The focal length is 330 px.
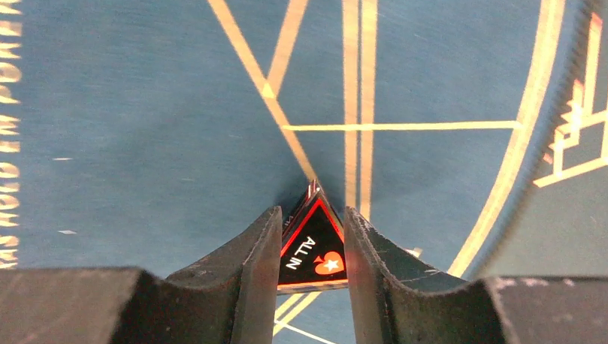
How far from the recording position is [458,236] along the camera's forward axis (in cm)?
17.7

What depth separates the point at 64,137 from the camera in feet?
0.427

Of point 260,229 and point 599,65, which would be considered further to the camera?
point 599,65

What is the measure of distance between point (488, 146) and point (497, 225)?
52mm

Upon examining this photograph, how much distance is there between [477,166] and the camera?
15.8 cm

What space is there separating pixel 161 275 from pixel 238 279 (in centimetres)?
11.2

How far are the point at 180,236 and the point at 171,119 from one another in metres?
0.057

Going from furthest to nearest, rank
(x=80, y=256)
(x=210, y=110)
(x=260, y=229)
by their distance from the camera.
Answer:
(x=80, y=256)
(x=210, y=110)
(x=260, y=229)

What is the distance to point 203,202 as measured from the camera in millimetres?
149

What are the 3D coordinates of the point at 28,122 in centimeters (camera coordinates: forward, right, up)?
(12.6, -10.4, 1.9)

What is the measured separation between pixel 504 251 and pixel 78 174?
22.4 cm

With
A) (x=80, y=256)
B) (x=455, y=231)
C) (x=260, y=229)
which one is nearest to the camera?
(x=260, y=229)

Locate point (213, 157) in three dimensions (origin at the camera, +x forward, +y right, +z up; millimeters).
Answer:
(140, -38, 6)

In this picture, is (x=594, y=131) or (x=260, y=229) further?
(x=594, y=131)

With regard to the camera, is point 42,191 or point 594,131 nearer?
point 42,191

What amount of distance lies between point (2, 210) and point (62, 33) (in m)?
0.081

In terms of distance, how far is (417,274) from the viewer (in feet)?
0.240

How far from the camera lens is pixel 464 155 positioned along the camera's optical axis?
15.4 cm

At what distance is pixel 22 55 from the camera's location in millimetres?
117

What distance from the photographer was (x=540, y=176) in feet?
0.550

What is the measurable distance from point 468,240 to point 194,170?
5.90 inches

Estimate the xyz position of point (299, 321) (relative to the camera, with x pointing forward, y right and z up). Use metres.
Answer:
(0.190, -0.003, -0.087)

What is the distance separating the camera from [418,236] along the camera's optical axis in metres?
0.173
